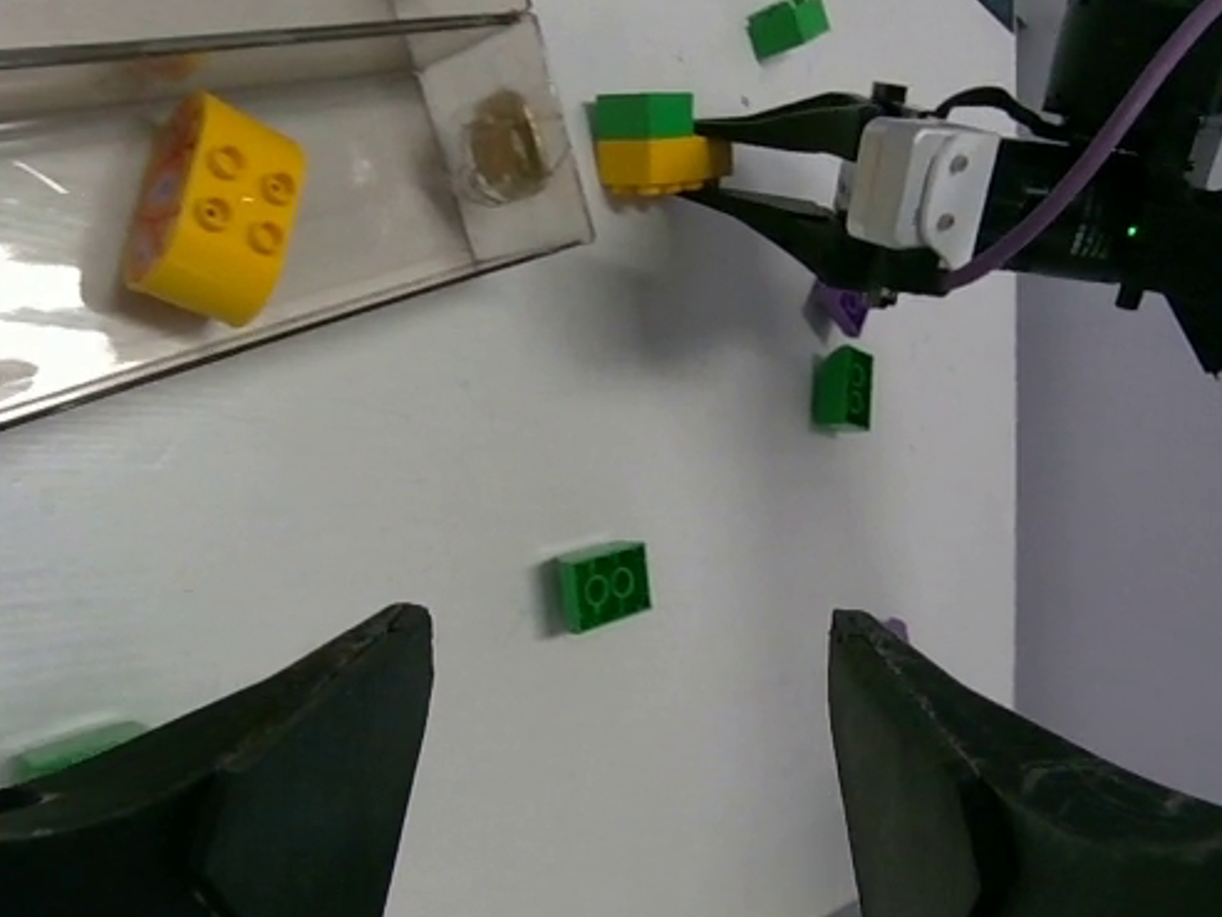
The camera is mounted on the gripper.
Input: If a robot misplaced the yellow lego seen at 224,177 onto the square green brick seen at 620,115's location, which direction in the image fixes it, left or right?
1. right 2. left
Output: 2
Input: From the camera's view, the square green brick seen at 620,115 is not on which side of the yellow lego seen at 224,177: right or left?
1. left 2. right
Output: 1
